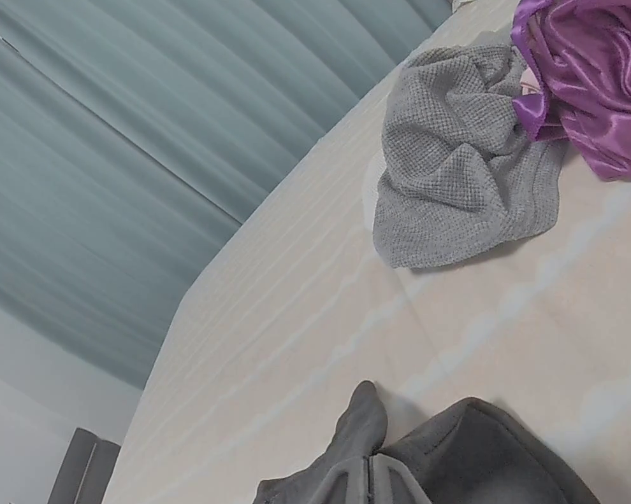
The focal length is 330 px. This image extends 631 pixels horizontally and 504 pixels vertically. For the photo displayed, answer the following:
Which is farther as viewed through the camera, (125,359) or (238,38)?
(125,359)

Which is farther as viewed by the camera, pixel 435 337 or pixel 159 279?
pixel 159 279

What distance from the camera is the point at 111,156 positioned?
1.443m

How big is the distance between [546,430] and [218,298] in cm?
77.3

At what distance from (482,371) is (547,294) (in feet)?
0.177

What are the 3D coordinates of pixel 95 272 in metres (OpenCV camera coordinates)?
(-1.283, 0.086, 1.757)

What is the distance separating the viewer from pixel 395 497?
0.062m

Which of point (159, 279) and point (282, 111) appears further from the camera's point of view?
point (159, 279)

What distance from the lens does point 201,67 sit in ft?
4.150

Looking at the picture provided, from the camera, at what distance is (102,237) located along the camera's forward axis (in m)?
1.650

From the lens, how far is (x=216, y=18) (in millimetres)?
1174

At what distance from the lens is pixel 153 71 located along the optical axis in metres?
1.267

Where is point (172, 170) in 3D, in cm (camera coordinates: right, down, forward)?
(-65.8, -38.1, 147.4)

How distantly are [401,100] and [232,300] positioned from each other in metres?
0.547

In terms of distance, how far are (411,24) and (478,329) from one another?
1.417 meters

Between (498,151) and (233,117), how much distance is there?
1352 mm

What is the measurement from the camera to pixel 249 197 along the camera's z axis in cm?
153.1

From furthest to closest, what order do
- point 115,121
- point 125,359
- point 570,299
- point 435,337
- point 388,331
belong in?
point 125,359 > point 115,121 > point 388,331 > point 435,337 > point 570,299

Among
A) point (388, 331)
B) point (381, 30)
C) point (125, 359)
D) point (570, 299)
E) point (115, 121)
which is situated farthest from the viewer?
point (125, 359)

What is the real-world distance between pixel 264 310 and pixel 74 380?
7.754ft

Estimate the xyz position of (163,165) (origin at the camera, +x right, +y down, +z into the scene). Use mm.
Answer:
(-699, -402, 1465)

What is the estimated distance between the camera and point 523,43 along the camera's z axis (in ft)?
0.512

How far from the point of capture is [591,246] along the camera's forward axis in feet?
0.460
